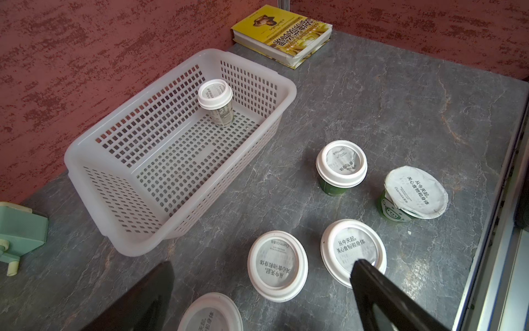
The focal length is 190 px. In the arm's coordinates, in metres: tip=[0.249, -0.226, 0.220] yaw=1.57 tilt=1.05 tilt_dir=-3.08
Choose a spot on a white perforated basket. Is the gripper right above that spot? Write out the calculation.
White perforated basket: at (155, 162)
Where the gripper would land: (278, 283)
Offset right in the picture ≈ -0.261 m
Offset up in the picture ≈ 0.216 m
Picture right, in the arm's axes = (cos(yaw), sin(yaw)) = (cos(1.57), sin(1.57)) = (0.001, 1.000)
Picture up, in the arm's axes = (-sin(yaw), cos(yaw)) = (-1.000, 0.001)
Move = offset right × picture right + offset up × picture up = -0.261 × (0.001, 1.000) + 0.216 × (-1.000, 0.001) = (-0.216, -0.261) m
New position = tip + move = (0.249, -0.226) + (-0.216, -0.261) = (0.033, -0.487) m
Distance to move = √((-0.216)² + (-0.261)²) = 0.339 m
Lined up (within 0.02 m)? 0.339 ≥ 0.02, so no
